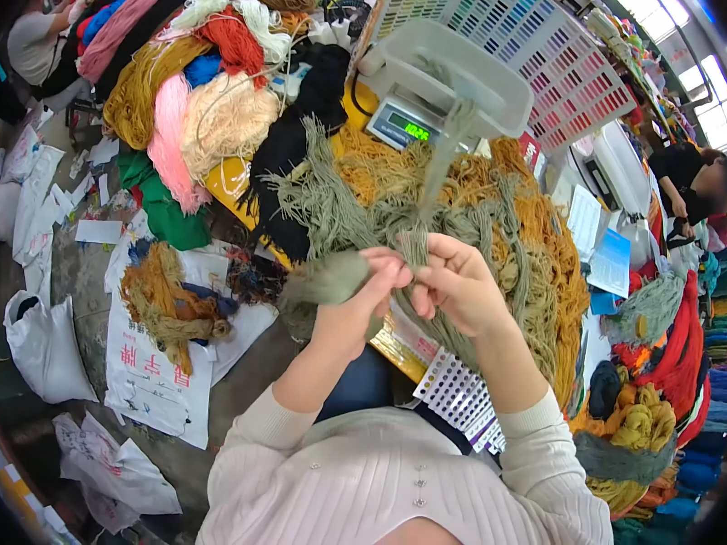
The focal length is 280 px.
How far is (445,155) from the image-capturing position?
1.195ft

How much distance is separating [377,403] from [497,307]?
350 millimetres

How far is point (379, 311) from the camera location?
10.62 inches

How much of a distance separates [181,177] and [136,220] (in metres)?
0.798

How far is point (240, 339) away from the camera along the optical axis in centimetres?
92.9

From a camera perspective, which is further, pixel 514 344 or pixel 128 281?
pixel 128 281

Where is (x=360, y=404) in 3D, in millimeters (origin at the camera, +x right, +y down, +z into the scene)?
(-6, 245, 479)

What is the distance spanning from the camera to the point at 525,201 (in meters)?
0.428

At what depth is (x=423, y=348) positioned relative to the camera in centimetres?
45.0

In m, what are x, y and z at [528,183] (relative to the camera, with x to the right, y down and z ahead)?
(0.316, -0.168, 0.448)

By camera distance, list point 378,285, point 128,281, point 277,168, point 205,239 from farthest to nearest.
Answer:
point 128,281
point 205,239
point 277,168
point 378,285

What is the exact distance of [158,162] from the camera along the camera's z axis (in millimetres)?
361

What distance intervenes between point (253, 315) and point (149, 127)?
0.760 metres

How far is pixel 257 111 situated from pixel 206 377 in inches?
36.30

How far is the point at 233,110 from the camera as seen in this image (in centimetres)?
34.5

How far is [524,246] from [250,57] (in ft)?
1.774

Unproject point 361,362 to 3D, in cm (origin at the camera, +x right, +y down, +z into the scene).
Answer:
(-0.3, 16.1, 48.2)

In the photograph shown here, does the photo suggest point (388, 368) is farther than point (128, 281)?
No

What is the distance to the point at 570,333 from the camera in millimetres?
461

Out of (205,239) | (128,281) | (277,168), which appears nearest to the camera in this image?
(277,168)

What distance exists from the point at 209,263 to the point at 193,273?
75 millimetres

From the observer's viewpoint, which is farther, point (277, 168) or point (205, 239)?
point (205, 239)

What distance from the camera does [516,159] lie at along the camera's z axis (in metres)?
0.452
